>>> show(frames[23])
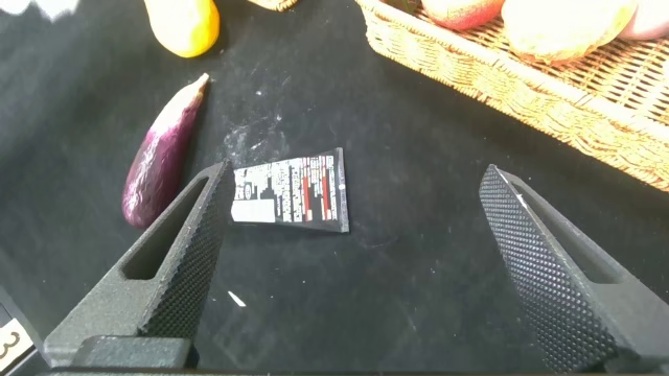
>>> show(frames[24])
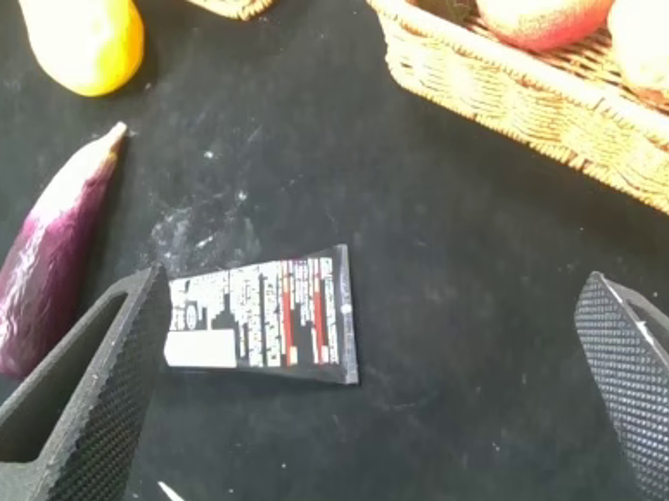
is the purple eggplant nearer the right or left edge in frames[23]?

Left

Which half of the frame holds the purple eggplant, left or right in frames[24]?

Left

